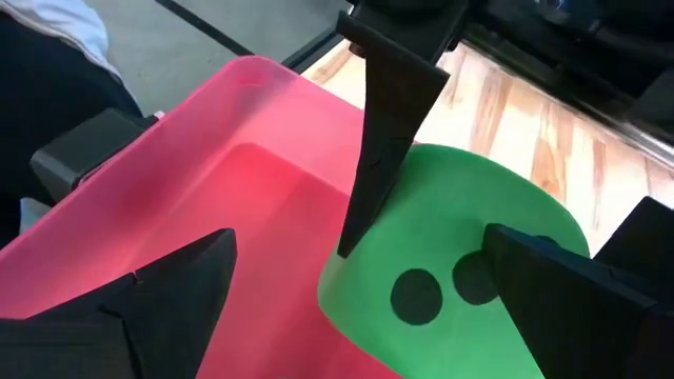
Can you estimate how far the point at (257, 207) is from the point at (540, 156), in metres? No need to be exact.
I get 0.30 metres.
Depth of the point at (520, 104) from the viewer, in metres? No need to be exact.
0.40 metres, roughly.
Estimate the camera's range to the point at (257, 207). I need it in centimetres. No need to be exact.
Roughly 22 centimetres.
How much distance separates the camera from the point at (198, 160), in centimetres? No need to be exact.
The camera is 20 centimetres from the point at (198, 160).
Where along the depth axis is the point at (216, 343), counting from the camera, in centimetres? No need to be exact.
The point at (216, 343) sits about 17 centimetres away.
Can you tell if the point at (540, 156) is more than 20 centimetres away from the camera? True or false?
True
